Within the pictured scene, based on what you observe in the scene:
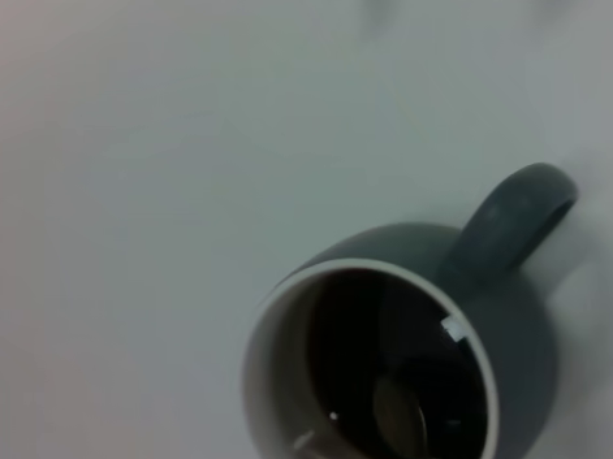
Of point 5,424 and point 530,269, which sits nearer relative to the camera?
point 530,269

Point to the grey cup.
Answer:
(522,350)

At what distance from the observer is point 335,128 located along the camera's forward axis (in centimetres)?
26.1

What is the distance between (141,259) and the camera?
0.30 meters

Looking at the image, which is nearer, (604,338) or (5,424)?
(604,338)

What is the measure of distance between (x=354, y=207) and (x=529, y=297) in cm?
6.2

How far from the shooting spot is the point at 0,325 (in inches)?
12.95

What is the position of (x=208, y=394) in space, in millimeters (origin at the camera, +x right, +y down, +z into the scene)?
(-35, 60, 289)

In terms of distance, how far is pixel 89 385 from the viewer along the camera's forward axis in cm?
31.1

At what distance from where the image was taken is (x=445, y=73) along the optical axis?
24.5 cm

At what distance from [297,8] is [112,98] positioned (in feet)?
0.27

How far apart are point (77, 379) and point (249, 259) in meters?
0.09

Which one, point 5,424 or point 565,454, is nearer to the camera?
point 565,454

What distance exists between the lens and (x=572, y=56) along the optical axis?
230mm

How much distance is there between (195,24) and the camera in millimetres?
280

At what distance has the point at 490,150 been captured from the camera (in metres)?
0.24

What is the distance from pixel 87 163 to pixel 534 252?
0.554ft

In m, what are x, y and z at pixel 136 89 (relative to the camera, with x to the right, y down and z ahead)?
(-0.063, -0.052, 0.293)
